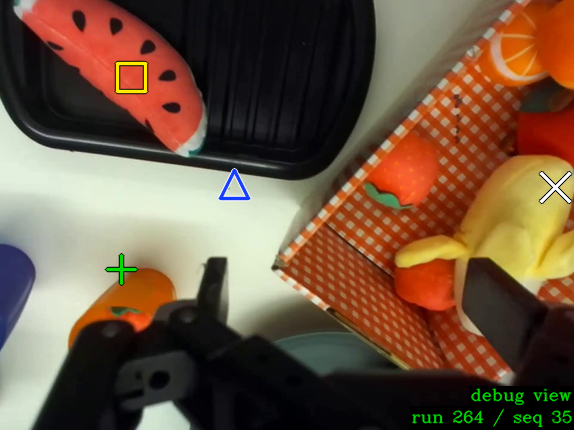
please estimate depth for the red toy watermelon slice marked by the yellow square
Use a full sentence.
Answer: The depth at the red toy watermelon slice marked by the yellow square is 274 mm.
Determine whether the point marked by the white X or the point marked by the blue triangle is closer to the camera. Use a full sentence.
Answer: The nearer to the camera, of the point marked by the white X and the point marked by the blue triangle, is the point marked by the white X.
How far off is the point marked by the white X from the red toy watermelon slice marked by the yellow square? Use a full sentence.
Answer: distance from the red toy watermelon slice marked by the yellow square to the point marked by the white X is roughly 270 mm
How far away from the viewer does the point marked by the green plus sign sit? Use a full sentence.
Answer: The distance between the lens and the point marked by the green plus sign is 373 mm.
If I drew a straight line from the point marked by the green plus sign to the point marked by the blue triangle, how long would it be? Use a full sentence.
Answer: In the real scene, the point marked by the green plus sign and the point marked by the blue triangle are separated by 126 mm, point to point.
